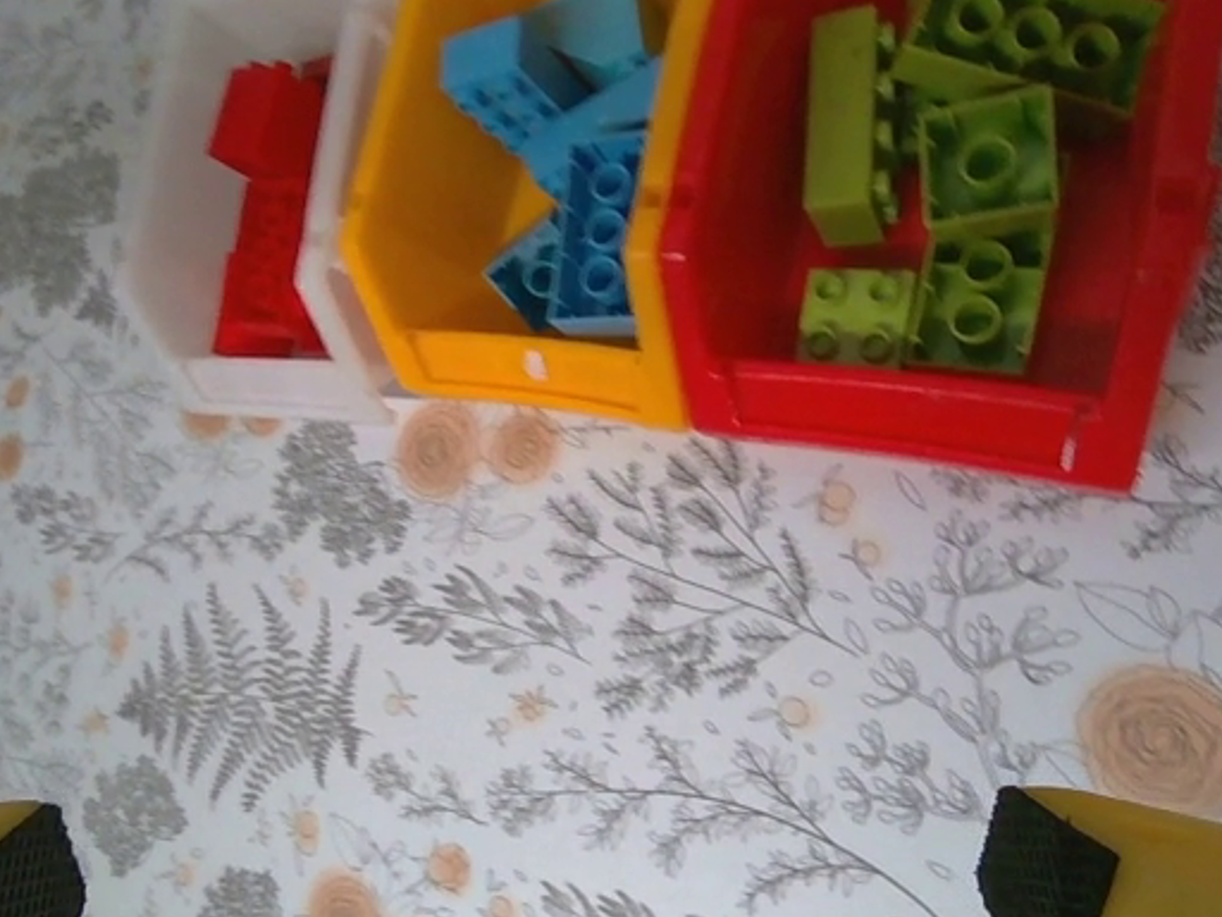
Going straight to the blue brick seen at (588, 306) from the lime green lego seen at (853, 101), does the wrist move toward the image's left or right side?
[a] left
[b] right
Answer:
a
If the lime green lego seen at (853, 101) and the blue lego seen at (502, 77) were packed into a tray keeping their left-to-right order from the photo, which end would the lime green lego seen at (853, 101) go in, right or left?
[a] left
[b] right
Answer:
b
Reading the picture upward from its lower edge, which comes last, the lime green lego seen at (853, 101) or the blue brick seen at (588, 306)?
[a] the blue brick
[b] the lime green lego
Answer:
b
